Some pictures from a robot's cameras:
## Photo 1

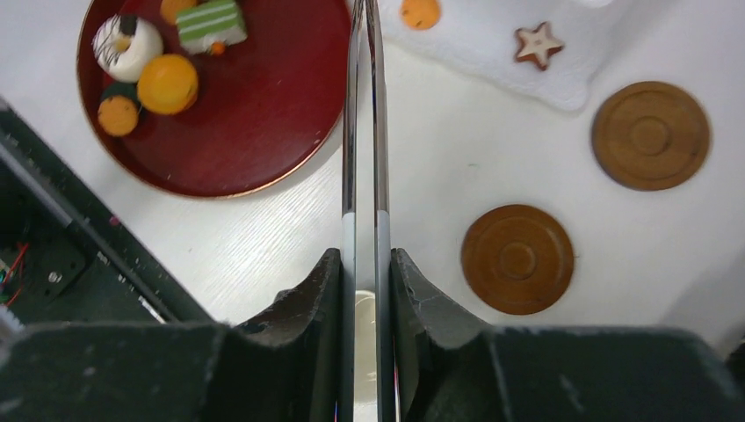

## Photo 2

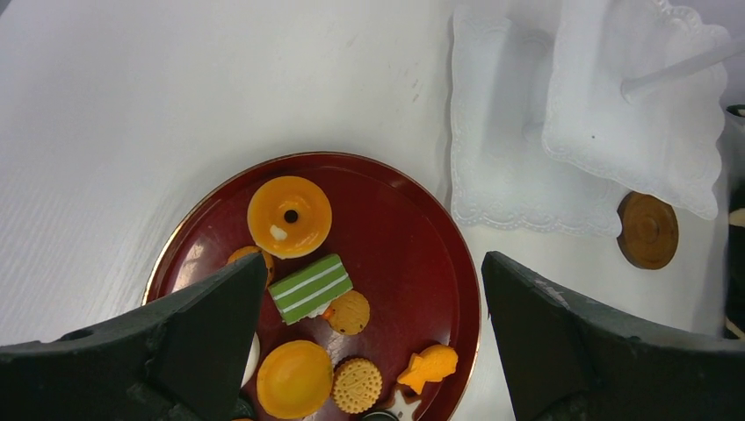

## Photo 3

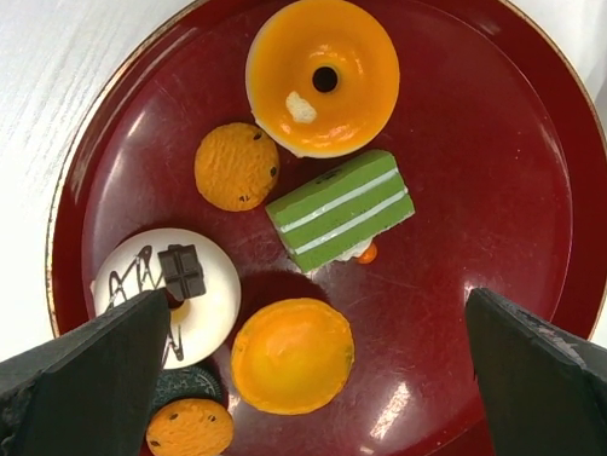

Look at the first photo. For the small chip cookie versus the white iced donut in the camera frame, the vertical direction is down.
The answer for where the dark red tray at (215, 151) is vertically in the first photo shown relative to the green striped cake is down.
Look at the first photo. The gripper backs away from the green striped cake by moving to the right.
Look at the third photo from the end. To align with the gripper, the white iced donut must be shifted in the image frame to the right.
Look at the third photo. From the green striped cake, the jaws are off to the left as seen in the photo.
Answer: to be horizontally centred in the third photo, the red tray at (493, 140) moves left.
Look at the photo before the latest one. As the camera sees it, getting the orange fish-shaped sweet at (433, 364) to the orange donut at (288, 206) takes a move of 130 millimeters to the left, 153 millimeters up and 46 millimeters back.
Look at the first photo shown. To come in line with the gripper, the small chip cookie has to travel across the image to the right.
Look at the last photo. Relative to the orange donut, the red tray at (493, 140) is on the right in the image.
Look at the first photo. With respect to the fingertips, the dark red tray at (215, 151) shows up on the left side of the frame.
